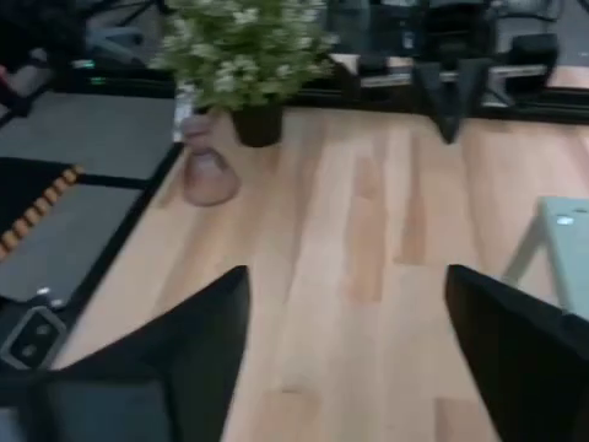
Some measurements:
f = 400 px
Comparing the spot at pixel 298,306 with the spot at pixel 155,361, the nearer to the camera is the spot at pixel 155,361.
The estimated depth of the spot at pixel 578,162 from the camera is 486 millimeters.
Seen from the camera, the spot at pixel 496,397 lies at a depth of 83 millimeters.
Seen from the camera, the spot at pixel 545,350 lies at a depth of 65 millimeters.
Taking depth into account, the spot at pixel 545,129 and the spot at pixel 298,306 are 439 millimeters apart.
